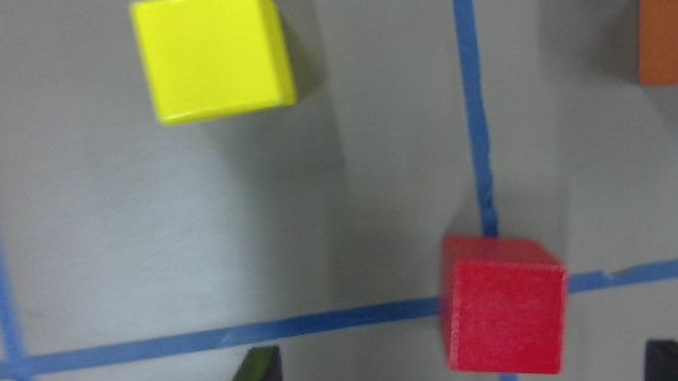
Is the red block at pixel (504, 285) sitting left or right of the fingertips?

Right.

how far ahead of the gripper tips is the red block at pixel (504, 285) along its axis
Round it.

~0.09 m.

